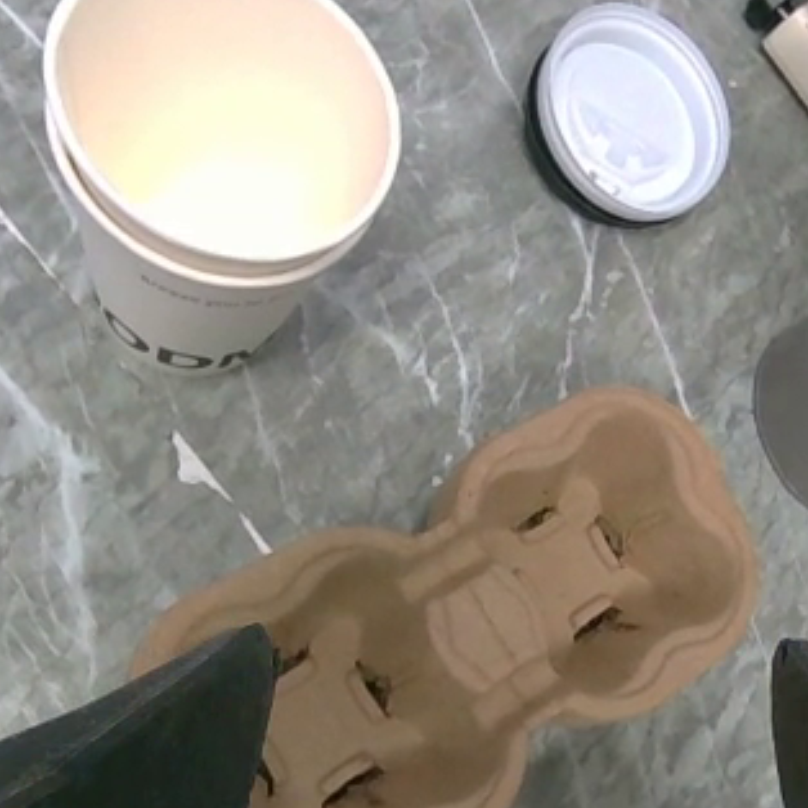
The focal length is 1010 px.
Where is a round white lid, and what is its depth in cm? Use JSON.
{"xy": [631, 109], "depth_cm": 44.4}
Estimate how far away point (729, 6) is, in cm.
52.0
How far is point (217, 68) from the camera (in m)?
0.261
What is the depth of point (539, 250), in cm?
43.8
